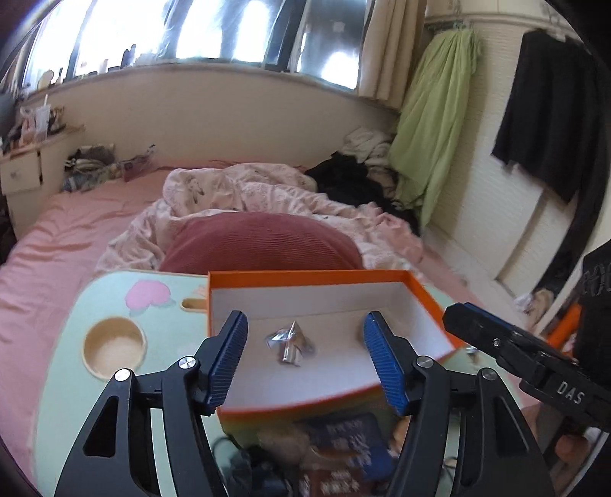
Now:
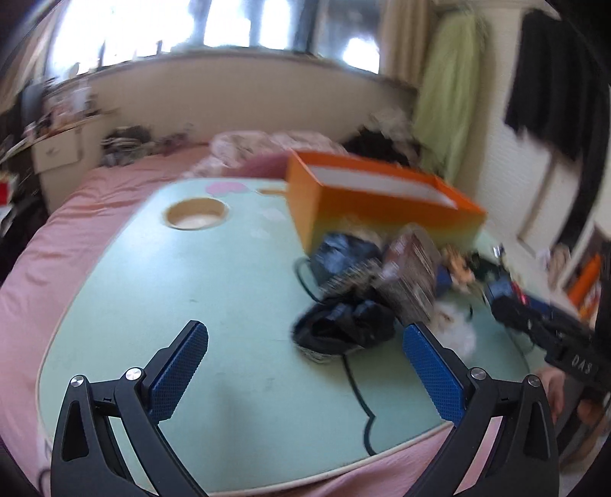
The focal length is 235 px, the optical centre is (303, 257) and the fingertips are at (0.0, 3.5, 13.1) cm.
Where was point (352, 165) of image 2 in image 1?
[288, 281]
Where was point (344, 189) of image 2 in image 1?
[252, 411]
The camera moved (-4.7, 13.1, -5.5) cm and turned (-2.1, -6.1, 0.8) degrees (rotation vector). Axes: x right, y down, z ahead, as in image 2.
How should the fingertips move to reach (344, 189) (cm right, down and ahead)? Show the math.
Same point in image 1: (252, 411)
Lens distortion: too large to triangulate
Depth: about 16.8 cm
Right of the camera: about 3.0 cm
Down from the camera: about -5.0 cm
From the fingertips = (right, down, depth) - fingertips = (3.0, -5.0, 16.8) - (0.0, 3.5, 13.1) = (3.0, -8.5, 3.7) cm
Between the fingers? no
